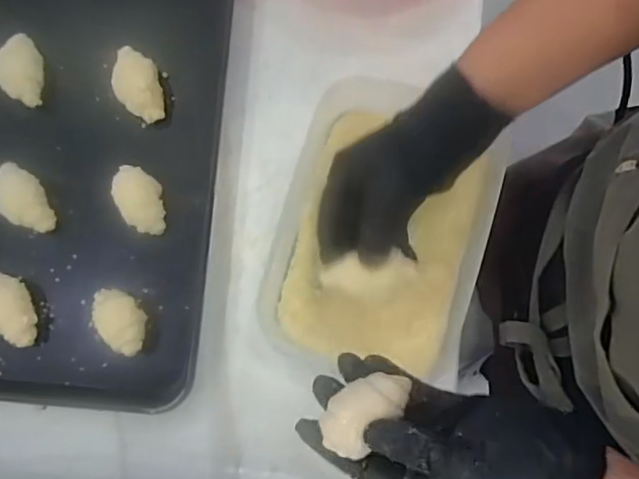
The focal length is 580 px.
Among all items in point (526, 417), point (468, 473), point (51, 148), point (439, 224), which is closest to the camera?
point (468, 473)

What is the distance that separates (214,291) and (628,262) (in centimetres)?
31.8

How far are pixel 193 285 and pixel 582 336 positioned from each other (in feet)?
1.024

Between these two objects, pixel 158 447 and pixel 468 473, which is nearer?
pixel 468 473

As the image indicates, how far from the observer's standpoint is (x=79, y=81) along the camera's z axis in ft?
1.768

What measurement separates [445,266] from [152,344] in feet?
0.836

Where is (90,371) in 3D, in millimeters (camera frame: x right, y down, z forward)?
(-196, 113, 497)

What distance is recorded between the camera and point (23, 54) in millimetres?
525

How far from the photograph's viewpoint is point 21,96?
526mm

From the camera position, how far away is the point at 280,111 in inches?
20.57

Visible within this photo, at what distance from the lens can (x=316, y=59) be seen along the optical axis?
52.8cm

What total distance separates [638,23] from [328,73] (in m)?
0.258

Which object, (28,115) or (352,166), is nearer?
(352,166)

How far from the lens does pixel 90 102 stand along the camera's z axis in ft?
1.749

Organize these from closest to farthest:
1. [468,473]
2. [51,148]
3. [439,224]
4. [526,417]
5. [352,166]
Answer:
1. [468,473]
2. [526,417]
3. [352,166]
4. [439,224]
5. [51,148]

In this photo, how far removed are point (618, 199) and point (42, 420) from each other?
0.499 metres

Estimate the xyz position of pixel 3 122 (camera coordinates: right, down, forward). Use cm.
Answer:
(-29.3, -10.8, 53.8)

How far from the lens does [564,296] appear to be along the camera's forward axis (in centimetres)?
42.9

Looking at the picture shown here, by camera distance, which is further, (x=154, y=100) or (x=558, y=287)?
(x=154, y=100)

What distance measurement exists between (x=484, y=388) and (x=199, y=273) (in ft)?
2.919

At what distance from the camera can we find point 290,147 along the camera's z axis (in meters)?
0.515

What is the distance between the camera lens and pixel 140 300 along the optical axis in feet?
1.661

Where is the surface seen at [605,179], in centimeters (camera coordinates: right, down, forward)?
(20.2, -4.2, 41.0)
